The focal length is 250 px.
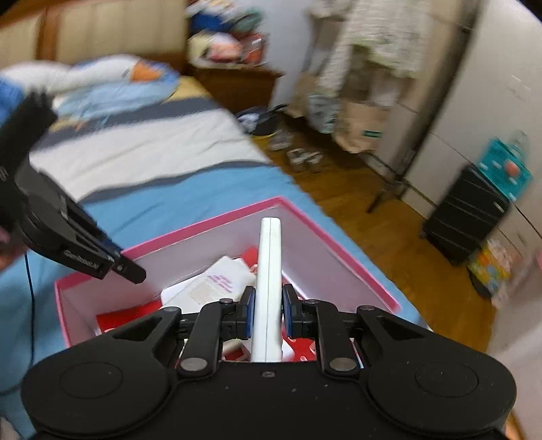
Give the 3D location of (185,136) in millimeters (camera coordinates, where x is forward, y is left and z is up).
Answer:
(596, 211, 261)

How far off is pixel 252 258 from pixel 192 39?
1137 mm

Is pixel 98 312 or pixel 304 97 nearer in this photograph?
pixel 98 312

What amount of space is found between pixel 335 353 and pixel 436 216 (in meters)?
1.457

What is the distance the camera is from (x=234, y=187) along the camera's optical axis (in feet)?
1.642

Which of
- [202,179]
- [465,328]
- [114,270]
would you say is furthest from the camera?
[465,328]

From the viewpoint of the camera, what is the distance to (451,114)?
1.012 m

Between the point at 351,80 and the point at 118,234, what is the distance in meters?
1.695

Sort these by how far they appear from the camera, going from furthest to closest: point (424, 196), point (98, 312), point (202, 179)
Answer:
point (424, 196) > point (202, 179) > point (98, 312)

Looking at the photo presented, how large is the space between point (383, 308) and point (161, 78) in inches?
37.21

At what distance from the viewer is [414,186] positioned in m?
1.389

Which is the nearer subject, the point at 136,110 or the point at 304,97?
the point at 136,110

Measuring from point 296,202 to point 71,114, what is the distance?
2.531ft

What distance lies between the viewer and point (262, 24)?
108.1 centimetres

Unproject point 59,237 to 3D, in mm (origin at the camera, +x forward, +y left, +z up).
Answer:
(128, 140, -1)

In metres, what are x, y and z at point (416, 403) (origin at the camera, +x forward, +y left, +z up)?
(0.038, -0.032, -0.036)

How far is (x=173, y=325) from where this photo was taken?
3.16 inches

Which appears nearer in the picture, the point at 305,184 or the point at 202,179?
the point at 202,179

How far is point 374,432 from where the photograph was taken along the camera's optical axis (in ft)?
0.114

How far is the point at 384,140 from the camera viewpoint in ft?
4.902

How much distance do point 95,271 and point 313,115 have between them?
1579 millimetres

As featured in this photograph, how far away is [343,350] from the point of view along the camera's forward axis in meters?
0.063

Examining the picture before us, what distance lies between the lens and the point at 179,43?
85.6 centimetres
